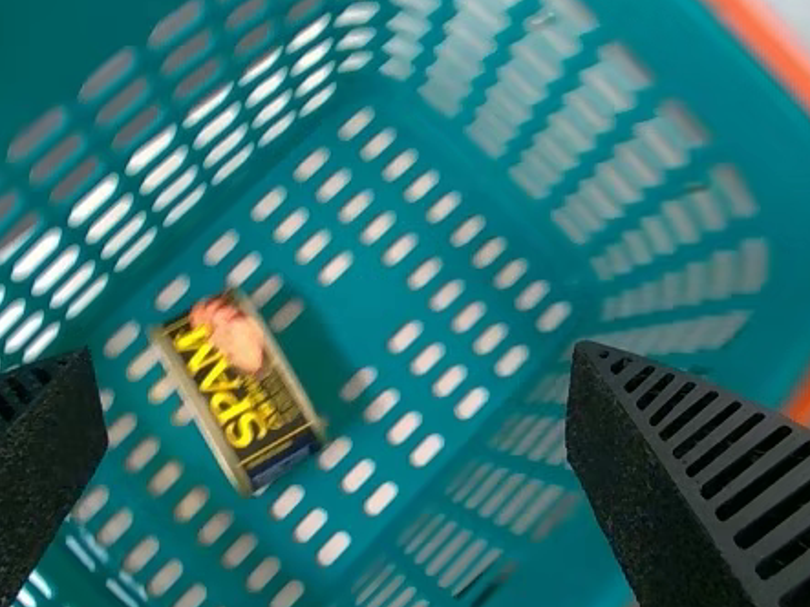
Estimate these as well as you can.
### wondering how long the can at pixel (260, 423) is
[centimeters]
9.2 cm

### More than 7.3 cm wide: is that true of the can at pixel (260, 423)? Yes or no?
no

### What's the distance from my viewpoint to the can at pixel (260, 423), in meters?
0.341 m

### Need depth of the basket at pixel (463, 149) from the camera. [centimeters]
41.7 cm

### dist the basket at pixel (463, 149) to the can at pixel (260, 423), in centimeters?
20.1 cm

